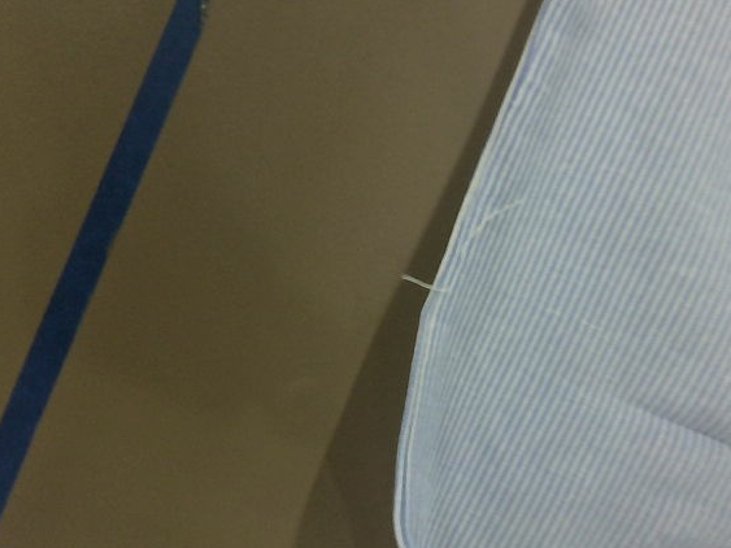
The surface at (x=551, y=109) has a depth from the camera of 6.9 inches.
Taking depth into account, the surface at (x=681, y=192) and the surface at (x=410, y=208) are 3.1 inches apart.
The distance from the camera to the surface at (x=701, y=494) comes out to 6.8 inches.
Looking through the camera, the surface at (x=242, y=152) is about 6.7 inches away.
